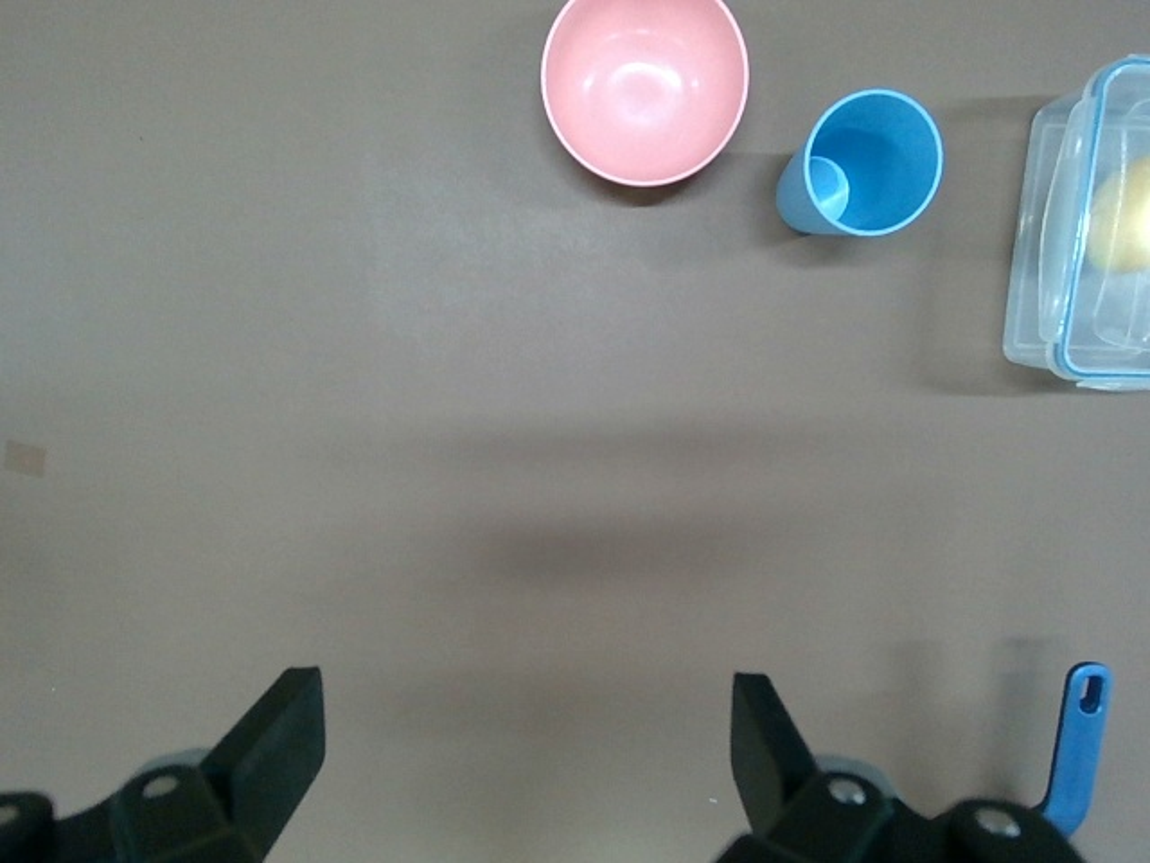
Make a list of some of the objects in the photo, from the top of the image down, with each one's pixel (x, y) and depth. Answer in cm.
- pink bowl: [640, 92]; 48.8 cm
- blue plastic cup: [872, 162]; 46.9 cm
- clear plastic food container: [1079, 304]; 47.8 cm

